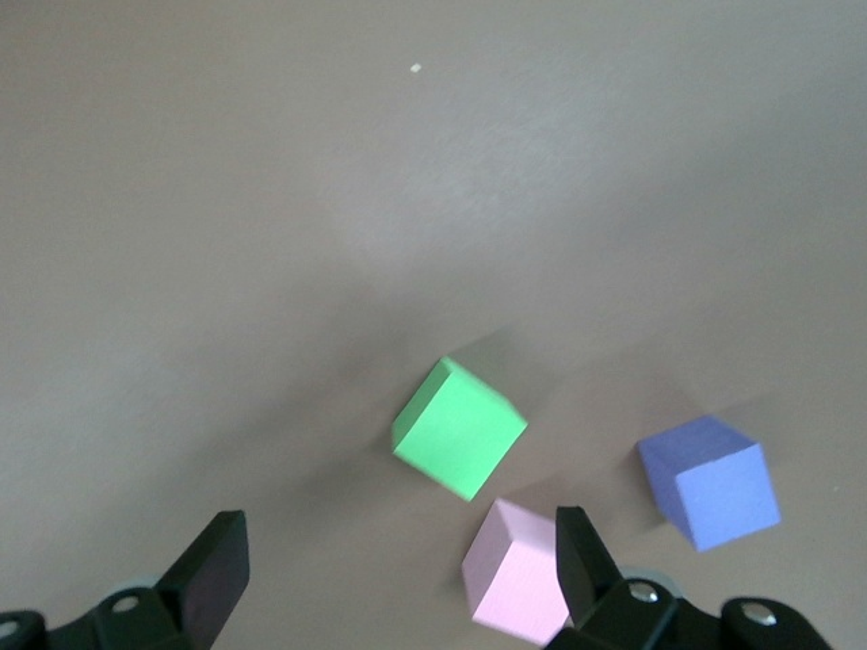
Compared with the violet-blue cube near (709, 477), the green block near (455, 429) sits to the left in the photo.
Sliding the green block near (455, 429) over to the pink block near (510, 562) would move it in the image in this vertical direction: down.
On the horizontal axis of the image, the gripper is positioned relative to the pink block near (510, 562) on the left.
